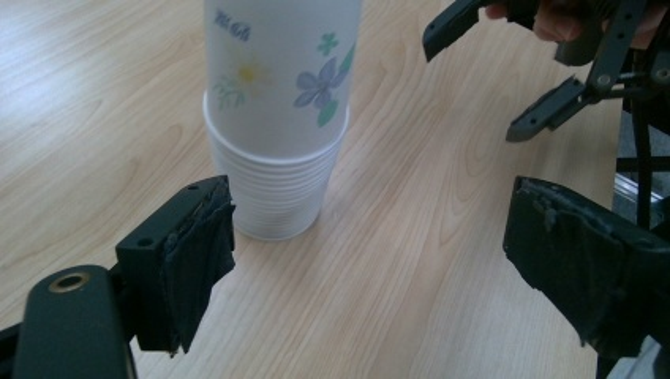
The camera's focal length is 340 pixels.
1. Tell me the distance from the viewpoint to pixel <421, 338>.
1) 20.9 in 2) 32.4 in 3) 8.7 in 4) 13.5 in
3)
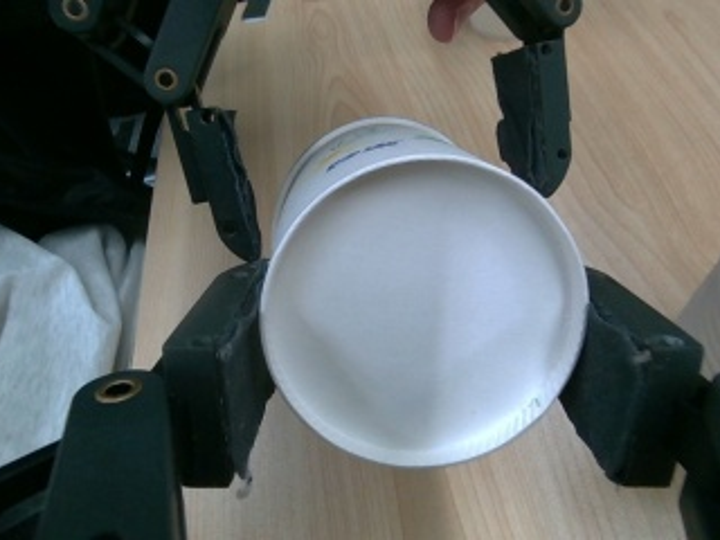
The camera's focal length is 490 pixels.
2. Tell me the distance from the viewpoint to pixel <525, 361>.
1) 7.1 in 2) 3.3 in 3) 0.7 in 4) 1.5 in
2)
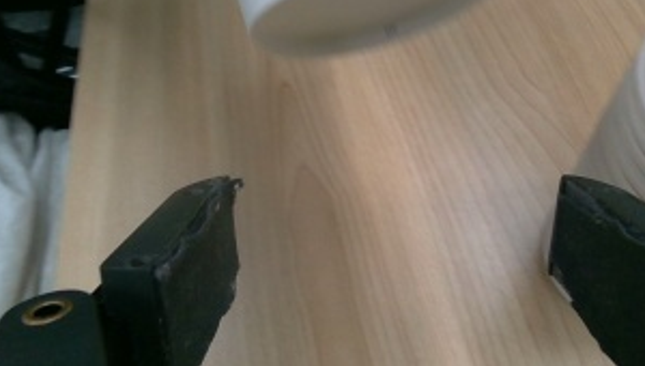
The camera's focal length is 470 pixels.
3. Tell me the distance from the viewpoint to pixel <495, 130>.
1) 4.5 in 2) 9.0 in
2)
